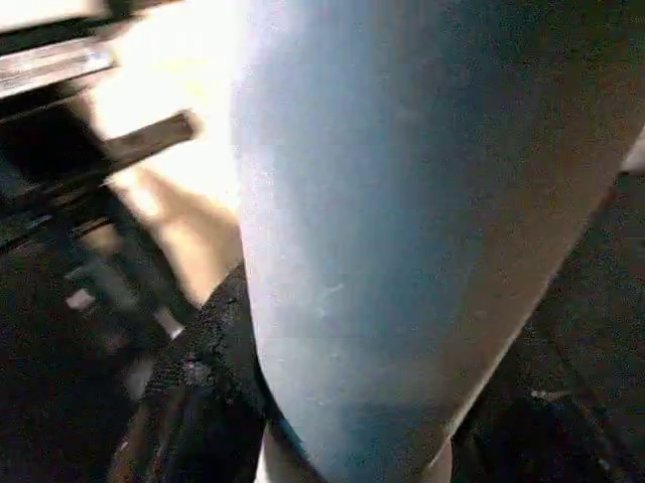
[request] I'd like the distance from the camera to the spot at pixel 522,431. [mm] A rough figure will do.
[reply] 71
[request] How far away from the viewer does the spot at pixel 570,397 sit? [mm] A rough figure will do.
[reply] 68
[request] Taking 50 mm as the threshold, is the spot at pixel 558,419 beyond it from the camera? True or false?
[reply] True
